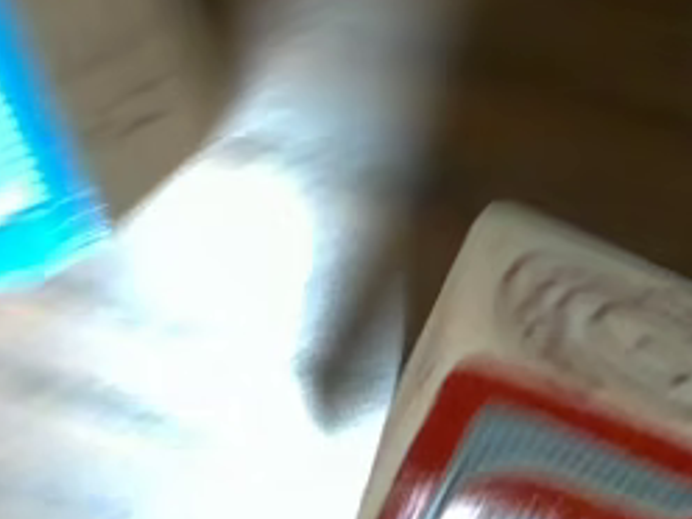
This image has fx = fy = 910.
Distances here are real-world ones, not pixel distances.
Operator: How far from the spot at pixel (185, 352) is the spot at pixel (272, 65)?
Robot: 3.7 cm
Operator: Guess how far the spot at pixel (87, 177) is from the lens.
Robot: 7.2 cm
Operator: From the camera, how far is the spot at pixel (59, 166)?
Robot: 7.0 cm
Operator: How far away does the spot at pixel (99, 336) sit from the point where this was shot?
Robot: 11.1 cm
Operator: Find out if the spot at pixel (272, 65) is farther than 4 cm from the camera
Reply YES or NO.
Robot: YES
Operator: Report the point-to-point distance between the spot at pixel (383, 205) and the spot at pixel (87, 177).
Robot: 3.3 cm
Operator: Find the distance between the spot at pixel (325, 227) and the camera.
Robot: 9.8 cm
